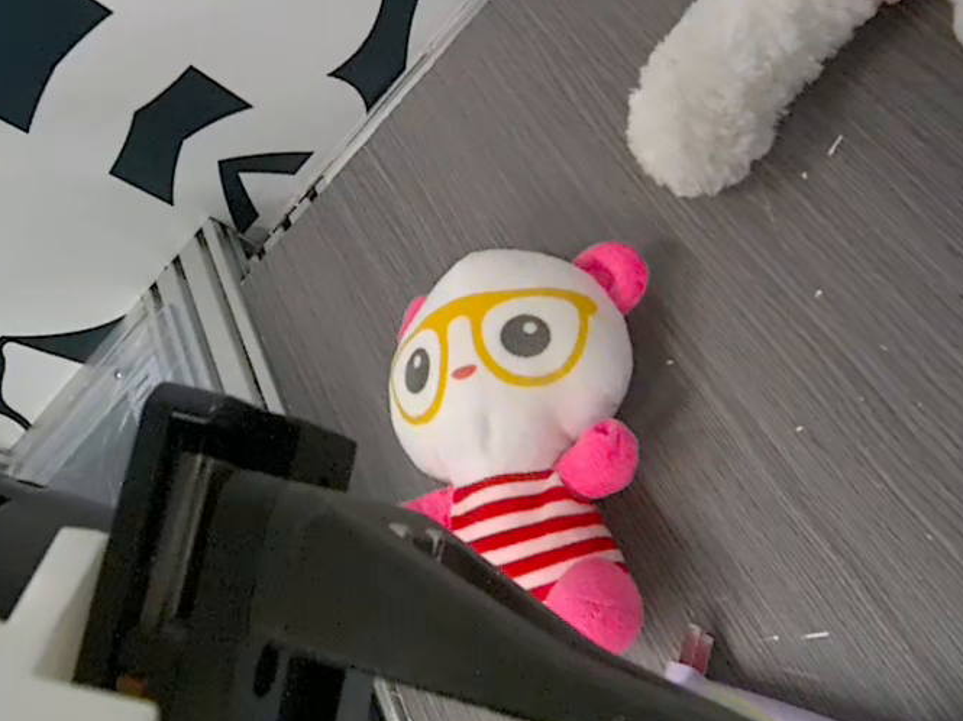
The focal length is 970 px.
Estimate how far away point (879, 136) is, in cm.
43.7
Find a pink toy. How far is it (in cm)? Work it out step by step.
Location: (507, 377)
Opposite edges: (402, 443), (636, 447)
Span in pixels = sqrt((636 - 402)^2 + (447 - 443)^2) = 234 px
Real span: about 11.5 cm
Depth = focal length * real span / span in pixels = 970 * 11.5 / 234 = 47.7 cm
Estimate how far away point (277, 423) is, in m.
0.161
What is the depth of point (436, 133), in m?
0.629
